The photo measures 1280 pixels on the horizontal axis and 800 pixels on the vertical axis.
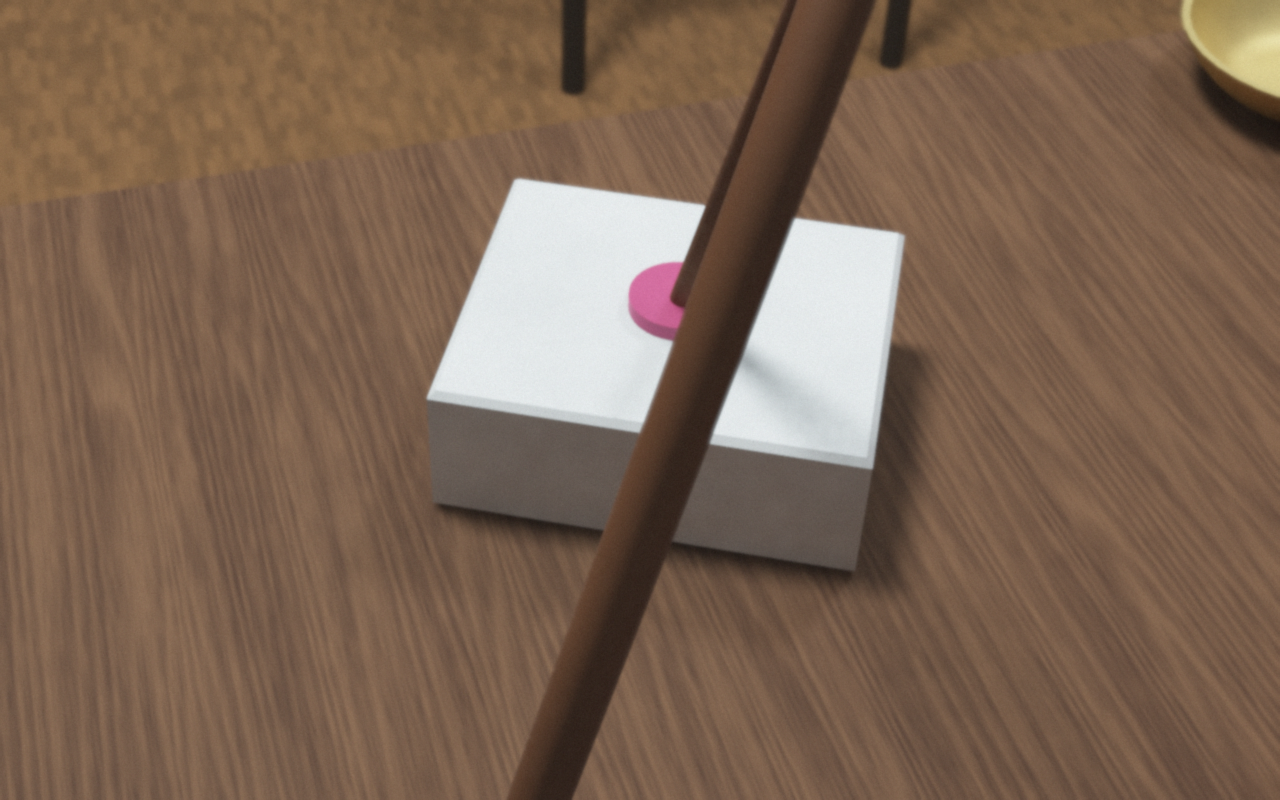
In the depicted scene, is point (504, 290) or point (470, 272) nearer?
point (504, 290)

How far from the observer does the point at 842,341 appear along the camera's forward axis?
52.8 cm

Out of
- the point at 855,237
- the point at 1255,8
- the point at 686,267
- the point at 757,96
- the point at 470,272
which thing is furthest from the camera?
the point at 1255,8

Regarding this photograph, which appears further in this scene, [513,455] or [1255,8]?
[1255,8]

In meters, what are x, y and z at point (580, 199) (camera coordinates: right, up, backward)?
(-0.018, 0.062, -0.572)

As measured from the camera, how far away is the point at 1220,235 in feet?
2.113

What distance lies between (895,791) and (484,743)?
0.346 feet

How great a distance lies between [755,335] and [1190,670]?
150mm

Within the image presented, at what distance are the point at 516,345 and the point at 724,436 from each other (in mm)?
67

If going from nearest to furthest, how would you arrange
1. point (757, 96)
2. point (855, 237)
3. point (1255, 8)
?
point (757, 96)
point (855, 237)
point (1255, 8)

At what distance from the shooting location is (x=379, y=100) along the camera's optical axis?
2095 mm

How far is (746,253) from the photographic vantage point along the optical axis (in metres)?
0.197

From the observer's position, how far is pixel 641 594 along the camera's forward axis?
213mm

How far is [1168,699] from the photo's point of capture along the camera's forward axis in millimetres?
495

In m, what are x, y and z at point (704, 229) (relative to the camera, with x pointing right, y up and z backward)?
(0.017, 0.045, -0.491)

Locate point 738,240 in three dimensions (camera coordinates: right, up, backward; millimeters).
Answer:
(10, 17, -196)

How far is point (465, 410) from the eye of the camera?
507 millimetres

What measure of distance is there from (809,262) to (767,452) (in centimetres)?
8.1

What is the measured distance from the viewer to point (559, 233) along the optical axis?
55.9cm

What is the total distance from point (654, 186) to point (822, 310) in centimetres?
13.4

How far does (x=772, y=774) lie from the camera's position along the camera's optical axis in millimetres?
472

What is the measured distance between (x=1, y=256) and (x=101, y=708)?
0.197 m
